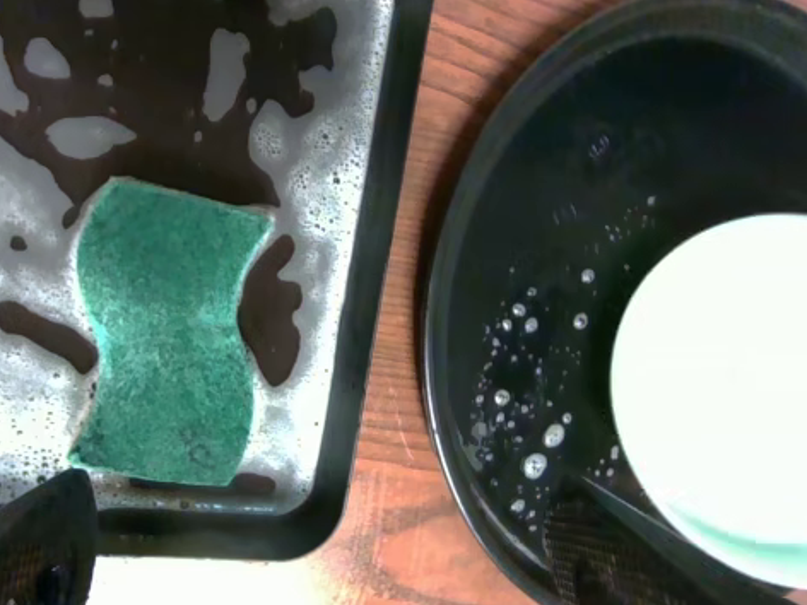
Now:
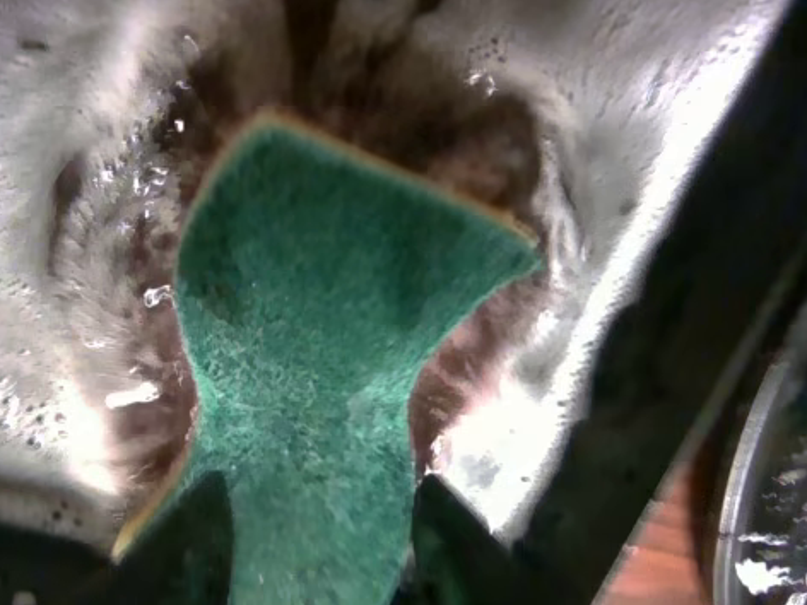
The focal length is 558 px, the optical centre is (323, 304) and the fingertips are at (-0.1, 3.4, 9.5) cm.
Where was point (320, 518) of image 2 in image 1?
[185, 394]
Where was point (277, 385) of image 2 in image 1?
[145, 319]
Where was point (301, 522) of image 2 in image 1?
[175, 399]
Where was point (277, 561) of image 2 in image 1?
[165, 428]
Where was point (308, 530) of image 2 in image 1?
[180, 403]
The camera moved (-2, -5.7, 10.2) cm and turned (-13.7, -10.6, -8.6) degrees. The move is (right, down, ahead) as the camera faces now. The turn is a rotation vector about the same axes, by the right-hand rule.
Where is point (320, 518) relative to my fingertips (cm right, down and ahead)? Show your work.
Same point in image 1: (185, 394)
Lens distortion: small
Corrected for the turn = (185, 394) rotated by (13.7, 10.6, 8.6) degrees = (290, 246)
Shift in y = 246 − 518 = -272 px
Pixels from centre = 246 − 304 = -58 px
Depth = (focal length × move down − pixels from centre × move ahead) ÷ shift = (558 × (-5.7) − (-58) × 10.2) ÷ (-272) = (-3180.6 − (-591.6)) ÷ (-272) = -2589 ÷ (-272) = 9.5 cm
Right of the camera = (x − centre x) × depth ÷ focal length = (320 − 323) × 9.5 ÷ 558 = -0.1 cm
Down from the camera = (y − centre y) × depth ÷ focal length = (518 − 304) × 9.5 ÷ 558 = 3.6 cm
From the fingertips = (right, down, depth) − fingertips = (-0.1, 3.6, 9.5) − (-0.1, 3.4, 9.5) = (0.0, 0.2, 0.0) cm
Between the fingers? yes
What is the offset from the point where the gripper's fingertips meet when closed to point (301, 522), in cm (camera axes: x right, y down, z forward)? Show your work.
Same point in image 1: (175, 399)
Lens distortion: small
Corrected for the turn = (175, 399) rotated by (13.7, 10.6, 8.6) degrees = (280, 249)
Shift in y = 249 − 522 = -273 px
Pixels from centre = 249 − 304 = -55 px
Depth = (focal length × move down − pixels from centre × move ahead) ÷ shift = (558 × (-5.7) − (-55) × 10.2) ÷ (-273) = (-3180.6 − (-561)) ÷ (-273) = -2619.6 ÷ (-273) = 9.6 cm
Right of the camera = (x − centre x) × depth ÷ focal length = (301 − 323) × 9.6 ÷ 558 = -0.4 cm
Down from the camera = (y − centre y) × depth ÷ focal length = (522 − 304) × 9.6 ÷ 558 = 3.8 cm
From the fingertips = (right, down, depth) − fingertips = (-0.4, 3.8, 9.6) − (-0.1, 3.4, 9.5) = (-0.3, 0.4, 0.1) cm
Between the fingers? yes
